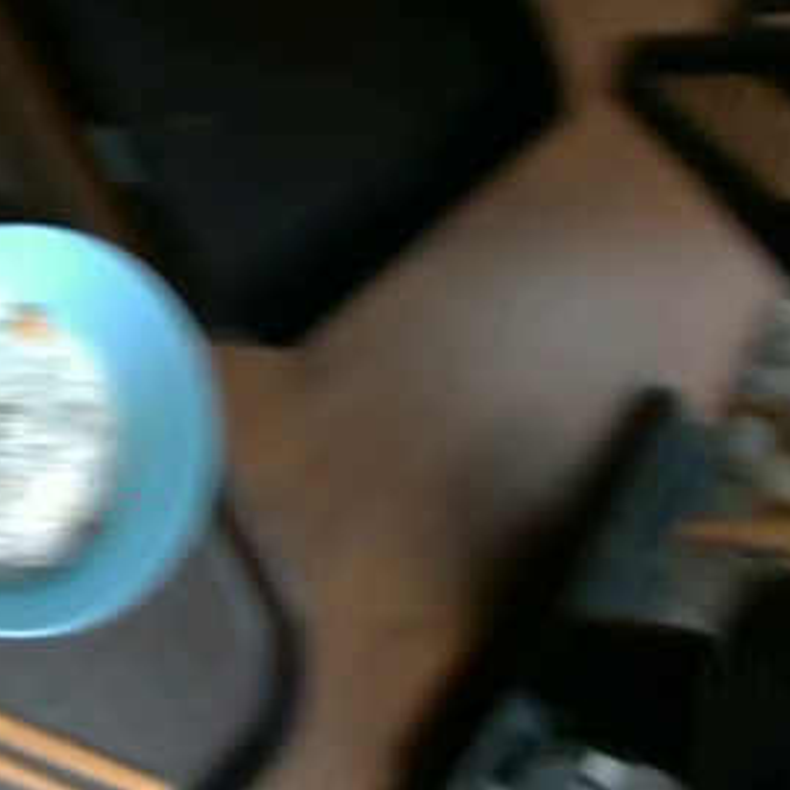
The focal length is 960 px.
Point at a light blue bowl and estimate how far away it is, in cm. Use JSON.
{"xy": [19, 262], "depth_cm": 29.8}
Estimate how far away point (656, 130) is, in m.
0.24
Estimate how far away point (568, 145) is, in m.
0.57
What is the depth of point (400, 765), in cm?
42.1
